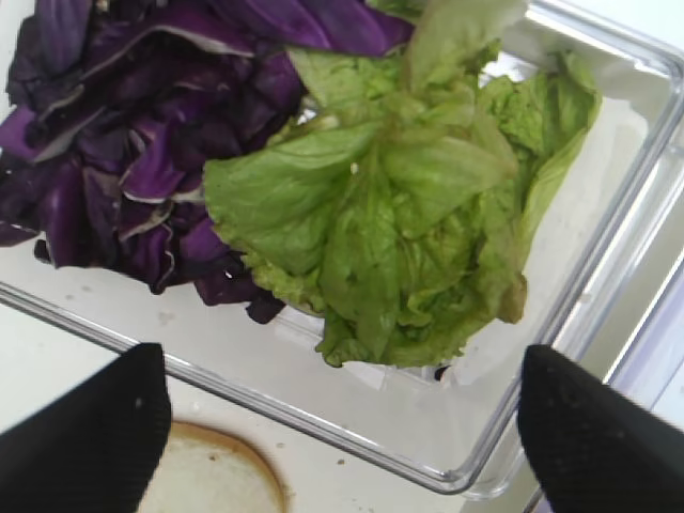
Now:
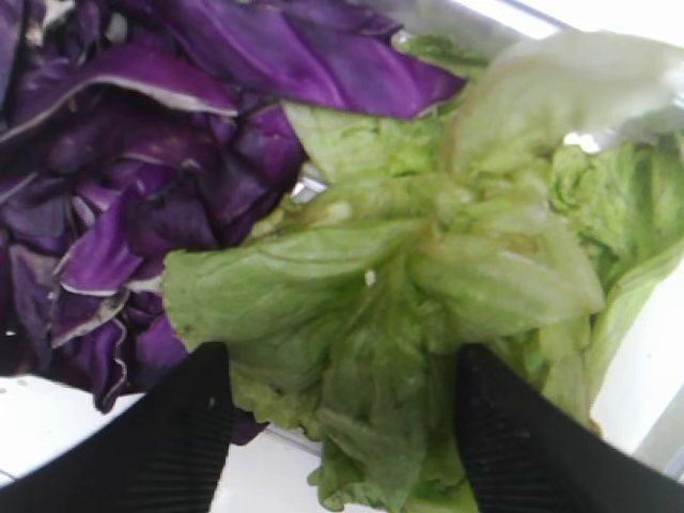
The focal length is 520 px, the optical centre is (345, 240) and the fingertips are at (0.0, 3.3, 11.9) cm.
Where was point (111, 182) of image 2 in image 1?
[159, 115]
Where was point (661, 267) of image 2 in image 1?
[565, 157]
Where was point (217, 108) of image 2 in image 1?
[238, 51]
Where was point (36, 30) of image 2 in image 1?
[103, 0]
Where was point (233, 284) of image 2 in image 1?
[255, 177]
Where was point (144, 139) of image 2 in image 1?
[188, 74]
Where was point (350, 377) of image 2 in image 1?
[341, 247]
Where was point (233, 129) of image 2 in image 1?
[250, 70]
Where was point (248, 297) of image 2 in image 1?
[266, 187]
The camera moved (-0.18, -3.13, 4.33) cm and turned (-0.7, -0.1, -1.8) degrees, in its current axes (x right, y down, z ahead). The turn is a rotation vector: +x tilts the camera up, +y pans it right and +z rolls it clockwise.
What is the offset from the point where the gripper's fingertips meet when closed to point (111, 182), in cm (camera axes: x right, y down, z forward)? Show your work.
In image 1: (159, 115)
Lens distortion: small
Corrected for the turn = (159, 115) rotated by (0.7, 0.1, 1.8) degrees = (164, 103)
Disparity in y = 103 - 182 = -79 px
Pixels from centre = 103 - 240 = -137 px
Depth = (focal length * move down - pixels from centre * move ahead) / disparity = (520 * (-3.13) - (-137) * 4.33) / (-79) = (-1627.6 - (-593.21)) / (-79) = -1034.39 / (-79) = 13.1 cm
Right of the camera = (x - centre x) * depth / focal length = (111 - 345) * 13.1 / 520 = -5.9 cm
Down from the camera = (y - centre y) * depth / focal length = (182 - 240) * 13.1 / 520 = -1.5 cm
From the fingertips = (right, down, depth) - fingertips = (-5.9, -1.5, 13.1) - (0.0, 3.3, 11.9) = (-5.9, -4.8, 1.2) cm
If I closed now, would that point be between the fingertips? no
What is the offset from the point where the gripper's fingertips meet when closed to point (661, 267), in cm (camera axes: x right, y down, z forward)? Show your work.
In image 1: (565, 157)
Lens distortion: small
Corrected for the turn = (565, 157) rotated by (0.7, 0.1, 1.8) degrees = (569, 157)
Disparity in y = 157 - 267 = -110 px
Pixels from centre = 157 - 240 = -83 px
Depth = (focal length * move down - pixels from centre * move ahead) / disparity = (520 * (-3.13) - (-83) * 4.33) / (-110) = (-1627.6 - (-359.39)) / (-110) = -1268.21 / (-110) = 11.5 cm
Right of the camera = (x - centre x) * depth / focal length = (661 - 345) * 11.5 / 520 = 7.0 cm
Down from the camera = (y - centre y) * depth / focal length = (267 - 240) * 11.5 / 520 = 0.6 cm
From the fingertips = (right, down, depth) - fingertips = (7.0, 0.6, 11.5) - (0.0, 3.3, 11.9) = (7.0, -2.7, -0.4) cm
If I closed now, would that point be between the fingertips? no
